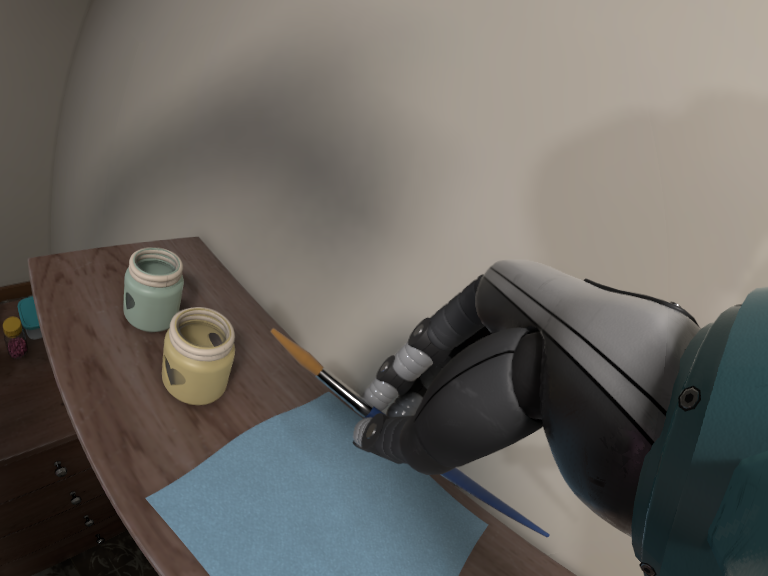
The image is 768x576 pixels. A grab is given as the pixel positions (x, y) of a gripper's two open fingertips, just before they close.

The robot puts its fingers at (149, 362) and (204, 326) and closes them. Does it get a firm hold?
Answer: Yes

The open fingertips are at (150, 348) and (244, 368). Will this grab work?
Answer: Yes

